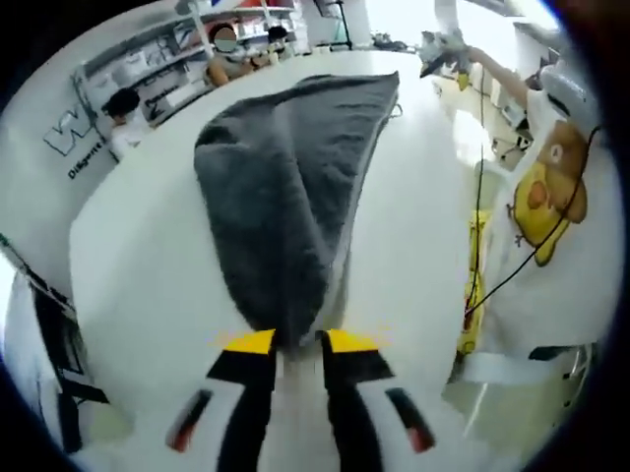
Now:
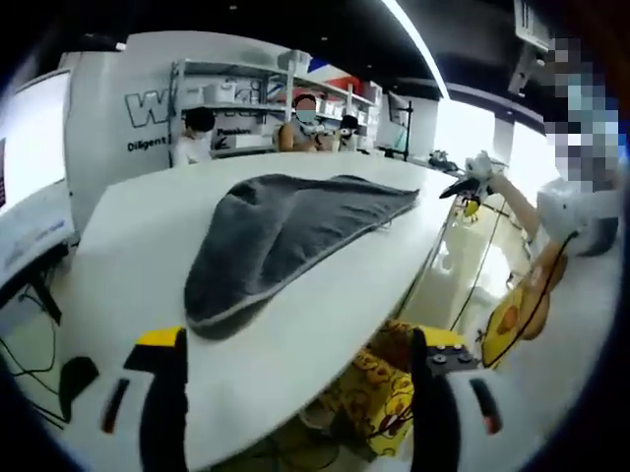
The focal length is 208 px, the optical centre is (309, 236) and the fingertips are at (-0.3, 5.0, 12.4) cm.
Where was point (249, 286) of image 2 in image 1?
[320, 253]
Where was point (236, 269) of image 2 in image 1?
[290, 238]
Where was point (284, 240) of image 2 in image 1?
[308, 169]
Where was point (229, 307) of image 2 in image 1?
[320, 303]
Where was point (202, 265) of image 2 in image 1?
[238, 257]
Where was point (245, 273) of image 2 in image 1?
[303, 236]
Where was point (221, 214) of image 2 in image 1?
[209, 173]
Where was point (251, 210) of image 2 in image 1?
[244, 150]
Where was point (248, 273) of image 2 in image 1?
[306, 234]
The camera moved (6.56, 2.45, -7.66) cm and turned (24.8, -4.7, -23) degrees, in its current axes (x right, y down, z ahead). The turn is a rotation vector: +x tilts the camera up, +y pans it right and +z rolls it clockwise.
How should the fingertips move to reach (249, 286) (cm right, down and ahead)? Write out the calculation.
In image 1: (320, 253)
Lens distortion: small
Without the rotation = (320, 253) rotated by (-24.8, 4.7, 23) degrees = (311, 359)
Shift in y = 359 - 286 = 73 px
Pixels from centre = 359 - 236 = 123 px
Depth = (focal length × move down - pixels from centre × move ahead) / shift = (208 × 2.45 - 123 × (-7.66)) / 73 = (509.6 - (-942.18)) / 73 = 1451.78 / 73 = 19.9 cm
Right of the camera ≈ -6.0 cm
Down from the camera ≈ 5.0 cm
Offset = (right, down, depth) - fingertips = (-6.0, 5.0, 19.9) - (-0.3, 5.0, 12.4) = (-5.7, 0.0, 7.5) cm
Between the fingers? no
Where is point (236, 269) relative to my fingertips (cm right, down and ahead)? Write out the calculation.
In image 1: (290, 238)
Lens distortion: small
Without the rotation = (290, 238) rotated by (-24.8, 4.7, 23) degrees = (287, 326)
Shift in y = 326 - 269 = 57 px
Pixels from centre = 326 - 236 = 90 px
Depth = (focal length × move down - pixels from centre × move ahead) / shift = (208 × 2.45 - 90 × (-7.66)) / 57 = (509.6 - (-689.4)) / 57 = 1199 / 57 = 21.0 cm
Right of the camera ≈ -7.7 cm
Down from the camera ≈ 3.6 cm
Offset = (right, down, depth) - fingertips = (-7.7, 3.6, 21.0) - (-0.3, 5.0, 12.4) = (-7.4, -1.4, 8.6) cm
Between the fingers? no
